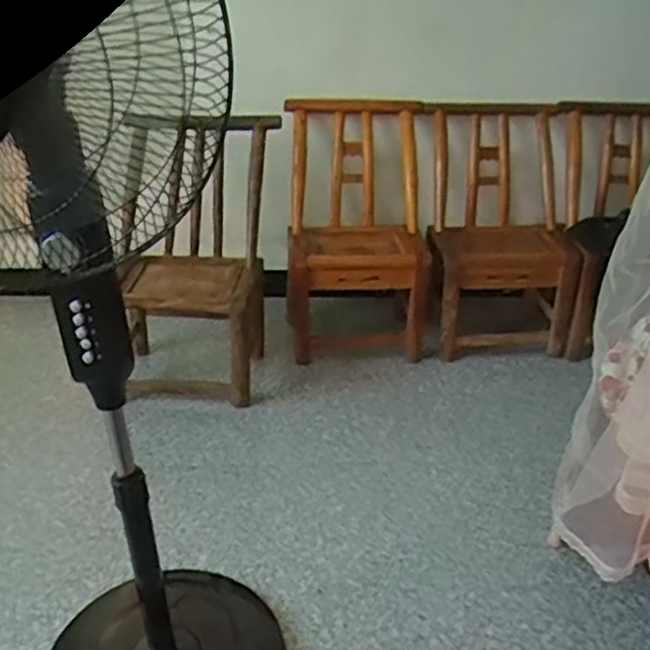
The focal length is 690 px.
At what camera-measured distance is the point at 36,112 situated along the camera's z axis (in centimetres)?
66.0

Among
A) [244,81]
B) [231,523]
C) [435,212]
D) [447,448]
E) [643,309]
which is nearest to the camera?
[643,309]

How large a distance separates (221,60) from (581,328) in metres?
1.478

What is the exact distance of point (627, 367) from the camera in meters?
1.093

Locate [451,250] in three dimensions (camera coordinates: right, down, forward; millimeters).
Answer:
(330, -194, 1794)

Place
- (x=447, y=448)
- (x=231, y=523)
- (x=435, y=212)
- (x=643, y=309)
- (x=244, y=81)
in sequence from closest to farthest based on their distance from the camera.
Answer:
(x=643, y=309)
(x=231, y=523)
(x=447, y=448)
(x=244, y=81)
(x=435, y=212)

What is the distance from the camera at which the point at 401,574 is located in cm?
123.3

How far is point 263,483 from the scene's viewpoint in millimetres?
1430

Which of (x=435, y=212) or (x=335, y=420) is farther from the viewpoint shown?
(x=435, y=212)

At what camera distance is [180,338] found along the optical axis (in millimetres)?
1883

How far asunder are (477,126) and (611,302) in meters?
0.830

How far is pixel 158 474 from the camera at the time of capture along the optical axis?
1.433 m

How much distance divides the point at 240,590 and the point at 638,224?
2.855 feet

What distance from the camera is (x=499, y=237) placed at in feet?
5.743

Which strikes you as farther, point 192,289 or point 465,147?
point 465,147

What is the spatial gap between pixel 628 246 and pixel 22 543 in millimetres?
1152

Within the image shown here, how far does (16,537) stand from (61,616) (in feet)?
0.721

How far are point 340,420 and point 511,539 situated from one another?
1.561 ft

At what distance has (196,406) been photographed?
1642mm

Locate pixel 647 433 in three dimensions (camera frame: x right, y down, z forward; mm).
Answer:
(509, 171, 1088)

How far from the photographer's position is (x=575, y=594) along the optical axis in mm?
1210

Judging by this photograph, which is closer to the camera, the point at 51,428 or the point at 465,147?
the point at 51,428

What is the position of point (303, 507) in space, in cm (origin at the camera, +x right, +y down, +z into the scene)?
(-4.2, 36.5, 138.4)
